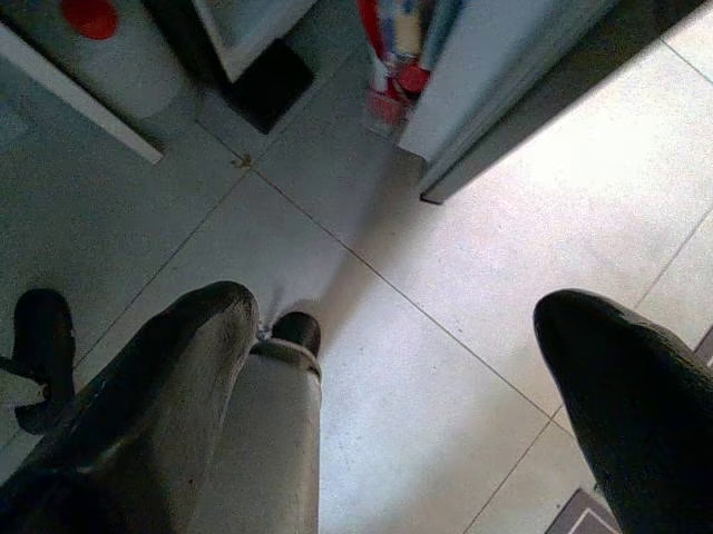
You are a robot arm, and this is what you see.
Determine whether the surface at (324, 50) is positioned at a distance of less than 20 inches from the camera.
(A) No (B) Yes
(A)

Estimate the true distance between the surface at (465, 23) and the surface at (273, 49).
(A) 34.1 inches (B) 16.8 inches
(B)

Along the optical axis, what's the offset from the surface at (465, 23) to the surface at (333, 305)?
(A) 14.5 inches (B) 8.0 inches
(A)

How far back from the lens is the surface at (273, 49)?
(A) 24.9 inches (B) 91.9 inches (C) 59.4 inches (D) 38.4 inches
(A)

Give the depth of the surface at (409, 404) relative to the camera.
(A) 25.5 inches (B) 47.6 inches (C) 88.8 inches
(A)

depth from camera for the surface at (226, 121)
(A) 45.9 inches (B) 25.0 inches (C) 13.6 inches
(B)

